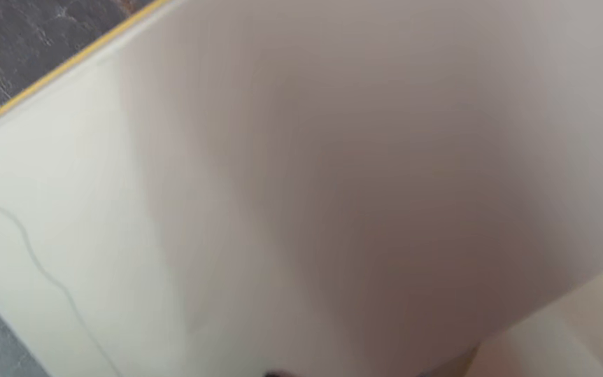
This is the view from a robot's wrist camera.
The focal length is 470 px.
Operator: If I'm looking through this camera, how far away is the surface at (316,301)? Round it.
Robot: approx. 9 centimeters
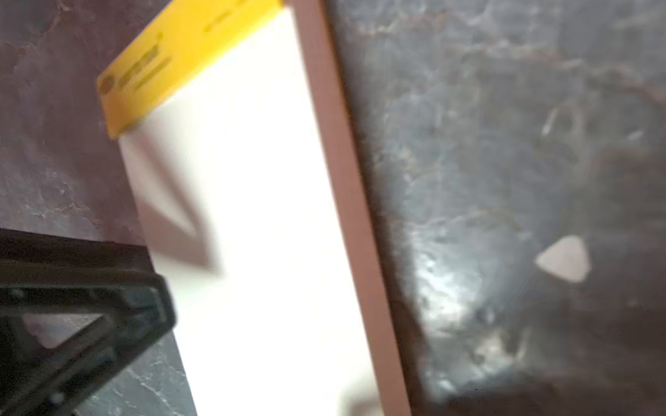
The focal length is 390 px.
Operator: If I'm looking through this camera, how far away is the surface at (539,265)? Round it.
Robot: approx. 7 centimeters
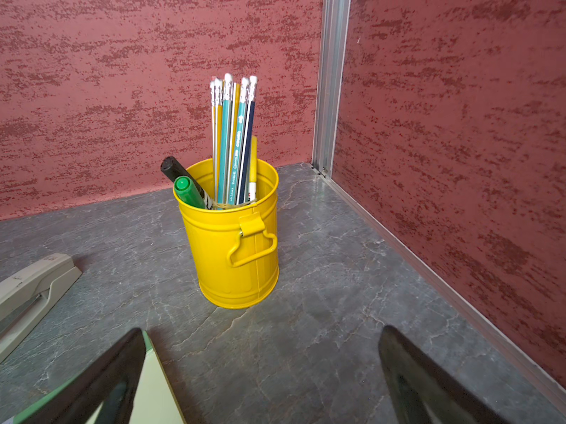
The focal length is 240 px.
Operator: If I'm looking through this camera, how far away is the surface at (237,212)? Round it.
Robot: approx. 17 centimeters
